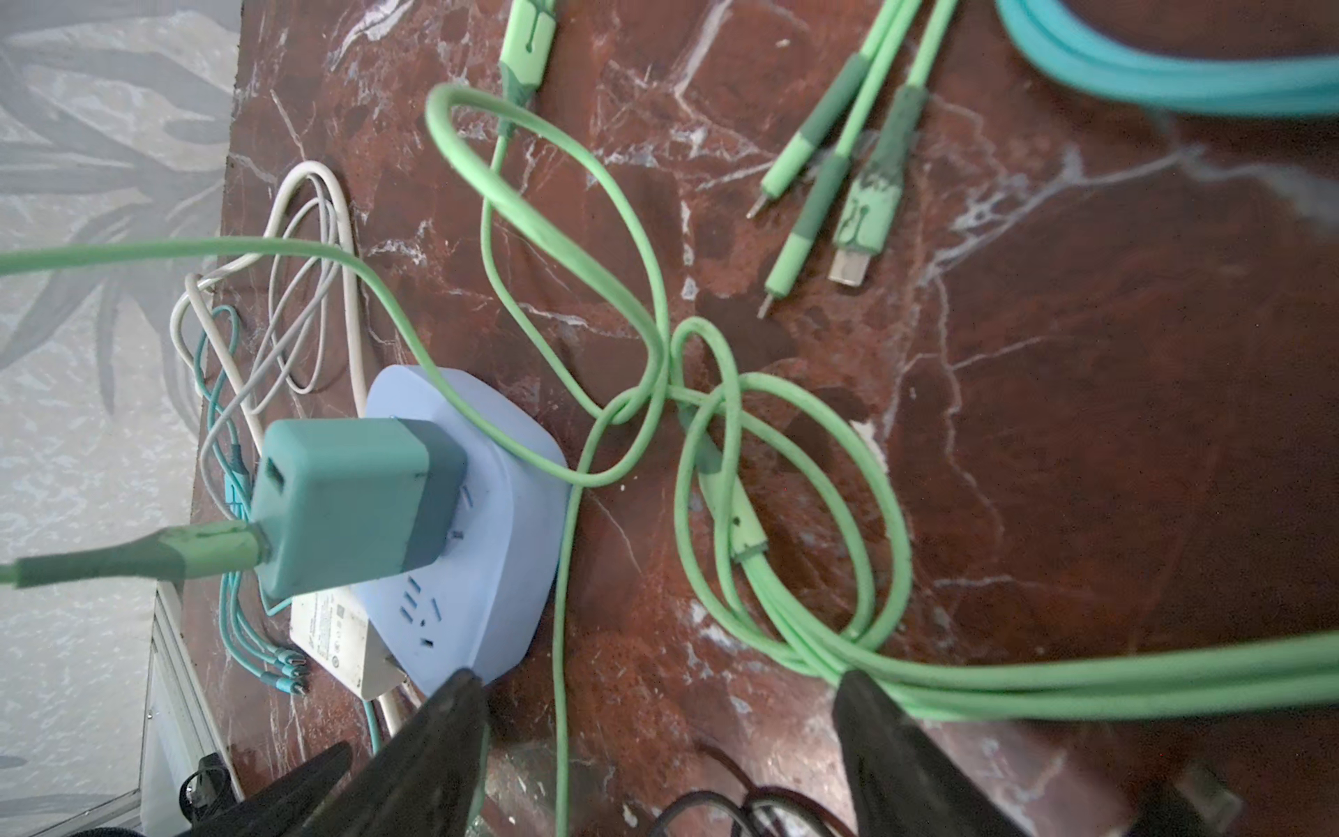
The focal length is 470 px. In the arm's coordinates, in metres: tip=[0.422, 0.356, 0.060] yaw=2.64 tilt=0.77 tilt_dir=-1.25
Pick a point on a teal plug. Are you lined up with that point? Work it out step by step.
Teal plug: at (356, 495)
Spot straight below the gripper: (724, 630)
Error right in the picture ≈ -0.081 m
Error up in the picture ≈ 0.033 m
Picture right, in the arm's axes = (cos(yaw), sin(yaw)) = (cos(2.64), sin(2.64)) = (-0.877, 0.481)
Picture up, in the arm's axes = (-sin(yaw), cos(yaw)) = (-0.481, -0.877)
Move = error right × picture right + error up × picture up = -0.081 × (-0.877, 0.481) + 0.033 × (-0.481, -0.877) = (0.055, -0.068) m
Goal = tip + move = (0.422, 0.356) + (0.055, -0.068) = (0.477, 0.288) m
Distance to move = √(0.055² + (-0.068)²) = 0.087 m
Lined up (within 0.02 m)? 0.087 ≥ 0.02, so no
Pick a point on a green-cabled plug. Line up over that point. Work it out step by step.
Green-cabled plug: at (876, 193)
Spot straight below the gripper: (724, 630)
Error right in the picture ≈ 0.038 m
Error up in the picture ≈ 0.097 m
Picture right, in the arm's axes = (cos(yaw), sin(yaw)) = (cos(2.64), sin(2.64)) = (-0.877, 0.481)
Picture up, in the arm's axes = (-sin(yaw), cos(yaw)) = (-0.481, -0.877)
Move = error right × picture right + error up × picture up = 0.038 × (-0.877, 0.481) + 0.097 × (-0.481, -0.877) = (-0.080, -0.067) m
Goal = tip + move = (0.422, 0.356) + (-0.080, -0.067) = (0.342, 0.289) m
Distance to move = √((-0.080)² + (-0.067)²) = 0.104 m
Already lined up (within 0.02 m)? 0.104 ≥ 0.02, so no
